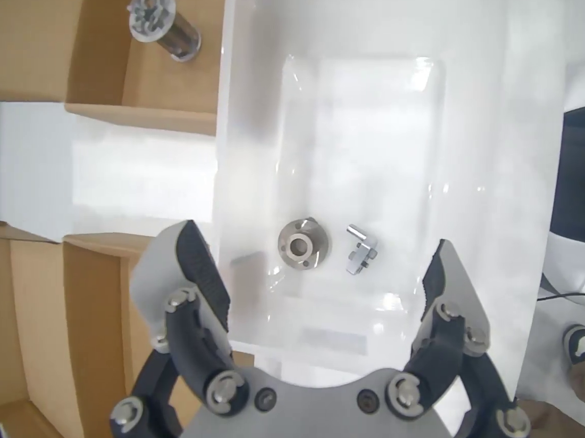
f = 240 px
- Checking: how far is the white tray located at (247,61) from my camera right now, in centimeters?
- The depth is 20.1 cm.
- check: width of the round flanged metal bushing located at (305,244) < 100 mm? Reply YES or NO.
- YES
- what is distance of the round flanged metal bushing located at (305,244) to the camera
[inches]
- Looks like 10.1 in.
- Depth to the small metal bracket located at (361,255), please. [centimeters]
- Around 24.9 cm.
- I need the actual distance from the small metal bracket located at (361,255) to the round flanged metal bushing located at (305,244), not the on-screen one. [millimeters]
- It's about 59 mm.
